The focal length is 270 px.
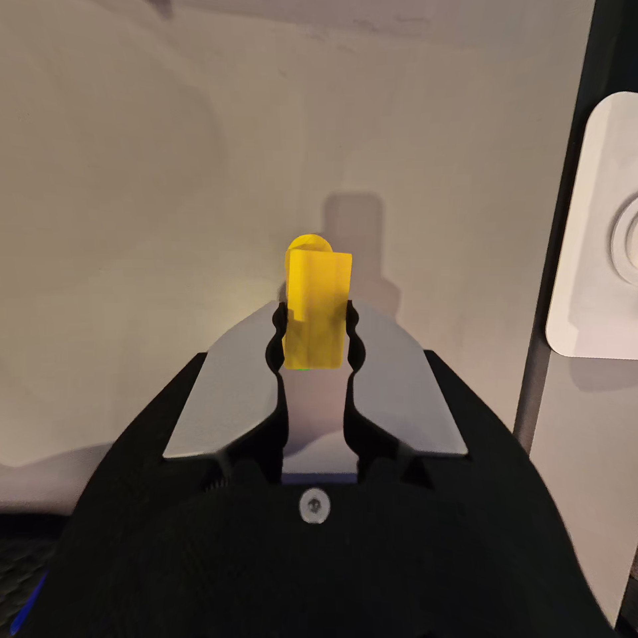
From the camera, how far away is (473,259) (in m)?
0.238

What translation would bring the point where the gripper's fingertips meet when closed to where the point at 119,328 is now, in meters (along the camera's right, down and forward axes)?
(-0.165, 0.014, 0.078)

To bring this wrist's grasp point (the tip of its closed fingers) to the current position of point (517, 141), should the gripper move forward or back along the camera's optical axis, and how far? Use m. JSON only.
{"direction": "forward", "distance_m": 0.080}

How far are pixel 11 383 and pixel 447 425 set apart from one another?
1.076 ft

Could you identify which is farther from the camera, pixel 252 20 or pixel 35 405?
pixel 35 405

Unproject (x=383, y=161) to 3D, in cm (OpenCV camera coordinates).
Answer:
(5.3, -12.9, 21.9)

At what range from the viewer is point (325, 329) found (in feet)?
0.449

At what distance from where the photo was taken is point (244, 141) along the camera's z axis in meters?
0.208

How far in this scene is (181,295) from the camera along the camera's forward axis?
0.223 m

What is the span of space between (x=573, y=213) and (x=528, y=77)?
0.118 meters

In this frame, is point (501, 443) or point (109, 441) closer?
point (501, 443)

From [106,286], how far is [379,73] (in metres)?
0.274

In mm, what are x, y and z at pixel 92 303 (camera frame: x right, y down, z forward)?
(-185, -13, 218)

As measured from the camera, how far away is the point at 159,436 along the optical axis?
0.066 meters

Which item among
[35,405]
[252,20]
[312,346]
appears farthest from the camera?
[35,405]

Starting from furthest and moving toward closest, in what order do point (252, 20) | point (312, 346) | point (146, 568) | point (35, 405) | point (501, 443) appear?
point (35, 405)
point (252, 20)
point (312, 346)
point (501, 443)
point (146, 568)

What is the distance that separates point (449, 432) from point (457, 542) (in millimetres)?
26

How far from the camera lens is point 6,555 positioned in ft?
0.736

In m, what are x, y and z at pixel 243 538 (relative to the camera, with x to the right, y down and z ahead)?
(-0.013, 0.038, 0.046)

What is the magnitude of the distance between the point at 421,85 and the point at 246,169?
0.504 ft

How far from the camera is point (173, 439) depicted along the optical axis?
6.6 centimetres

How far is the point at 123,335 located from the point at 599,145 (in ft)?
1.416

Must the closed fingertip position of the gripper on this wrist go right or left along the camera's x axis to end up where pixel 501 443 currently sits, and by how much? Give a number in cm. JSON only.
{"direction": "right", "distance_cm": 4.6}

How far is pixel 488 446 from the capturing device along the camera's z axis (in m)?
0.065

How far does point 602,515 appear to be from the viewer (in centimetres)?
29.5

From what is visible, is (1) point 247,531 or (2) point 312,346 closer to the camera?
(1) point 247,531

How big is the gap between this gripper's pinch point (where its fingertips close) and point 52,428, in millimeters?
264
